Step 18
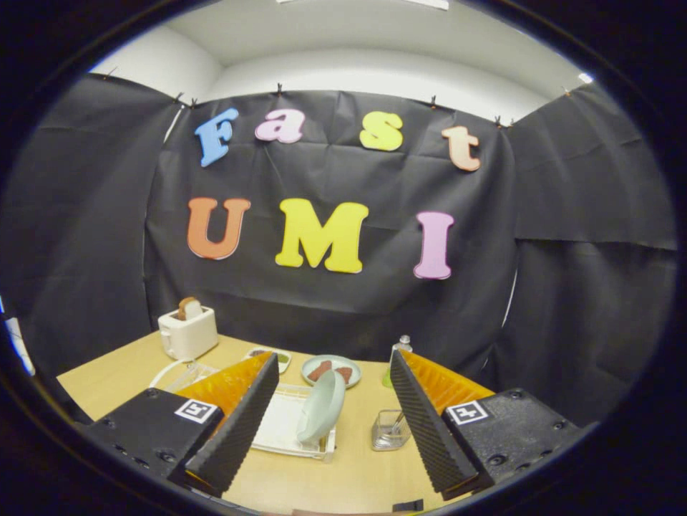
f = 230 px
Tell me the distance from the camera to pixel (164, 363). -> around 0.499 meters
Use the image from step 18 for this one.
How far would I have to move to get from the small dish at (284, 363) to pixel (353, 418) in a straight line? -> around 0.338 meters
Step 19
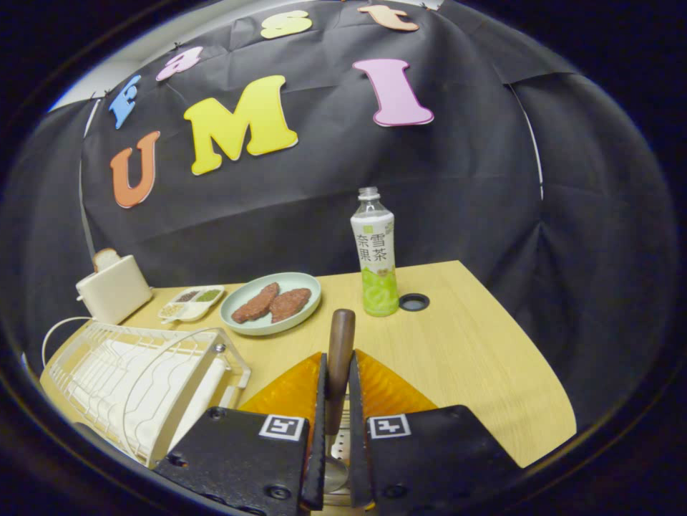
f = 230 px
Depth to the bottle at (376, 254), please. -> around 0.316 meters
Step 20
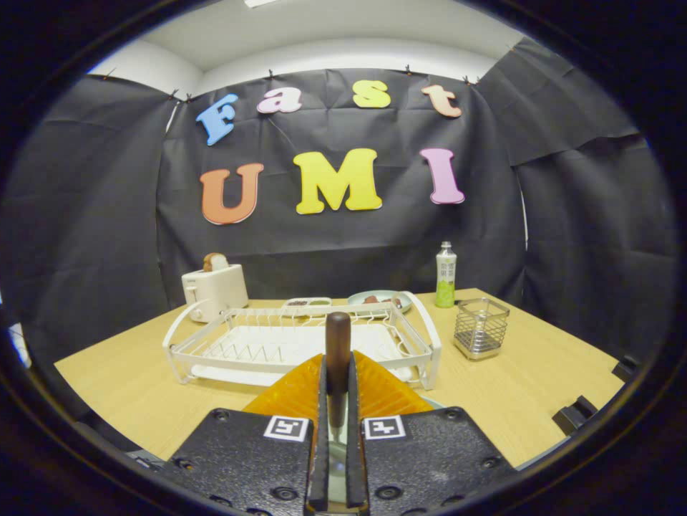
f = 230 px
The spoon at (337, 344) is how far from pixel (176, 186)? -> around 1.191 meters
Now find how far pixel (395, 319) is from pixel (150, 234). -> around 1.147 meters
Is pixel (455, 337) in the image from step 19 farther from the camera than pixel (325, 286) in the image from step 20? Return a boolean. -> false
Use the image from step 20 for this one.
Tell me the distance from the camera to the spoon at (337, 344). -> around 0.116 meters
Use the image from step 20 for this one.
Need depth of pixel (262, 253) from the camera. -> around 0.897 meters
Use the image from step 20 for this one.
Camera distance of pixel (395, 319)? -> around 0.498 meters
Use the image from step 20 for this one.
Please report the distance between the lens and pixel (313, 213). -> around 0.892 meters
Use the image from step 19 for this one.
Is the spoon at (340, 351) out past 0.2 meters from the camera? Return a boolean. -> false
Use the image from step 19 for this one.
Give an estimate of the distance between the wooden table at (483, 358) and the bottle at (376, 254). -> around 0.222 meters
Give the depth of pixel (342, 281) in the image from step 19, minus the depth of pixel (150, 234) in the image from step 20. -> -0.297 meters
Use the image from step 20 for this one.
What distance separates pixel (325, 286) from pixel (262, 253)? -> around 0.298 meters
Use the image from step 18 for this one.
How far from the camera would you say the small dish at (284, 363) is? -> around 0.693 meters
